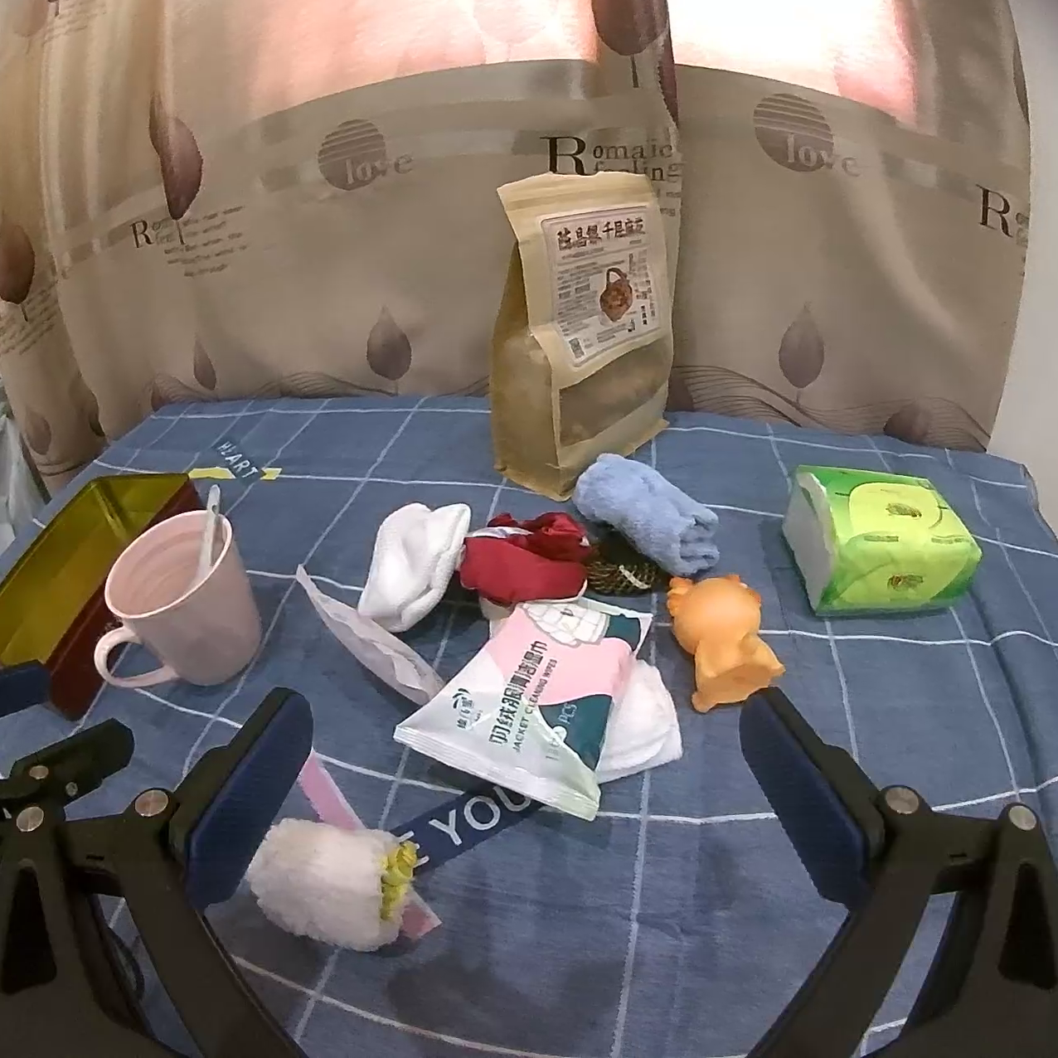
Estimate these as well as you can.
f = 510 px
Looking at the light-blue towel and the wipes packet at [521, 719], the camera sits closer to the wipes packet.
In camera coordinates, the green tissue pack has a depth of 26.5 cm.
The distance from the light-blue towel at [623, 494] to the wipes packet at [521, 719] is 18.4 cm.
